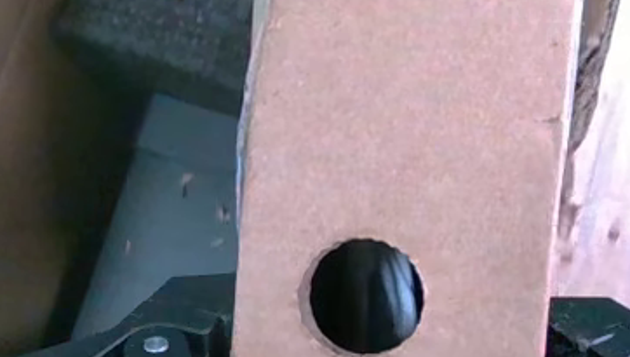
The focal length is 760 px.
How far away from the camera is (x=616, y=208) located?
991mm

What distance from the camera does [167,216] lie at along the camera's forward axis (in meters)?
0.54

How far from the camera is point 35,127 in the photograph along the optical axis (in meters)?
0.49

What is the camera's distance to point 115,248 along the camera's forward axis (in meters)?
0.54

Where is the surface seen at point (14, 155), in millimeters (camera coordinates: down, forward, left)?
(-14, 477, 188)

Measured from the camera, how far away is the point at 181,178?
0.54 m

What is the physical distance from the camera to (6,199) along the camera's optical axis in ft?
1.58

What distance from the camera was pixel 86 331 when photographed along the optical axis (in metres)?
0.53

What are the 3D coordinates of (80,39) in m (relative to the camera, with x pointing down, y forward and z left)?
(-0.084, 0.467, 0.142)

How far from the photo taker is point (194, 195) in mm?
539

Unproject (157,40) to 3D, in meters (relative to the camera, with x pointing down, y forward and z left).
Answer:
(-0.081, 0.457, 0.093)

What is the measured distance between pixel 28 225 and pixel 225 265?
0.14 m

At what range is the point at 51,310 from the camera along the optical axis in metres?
0.57
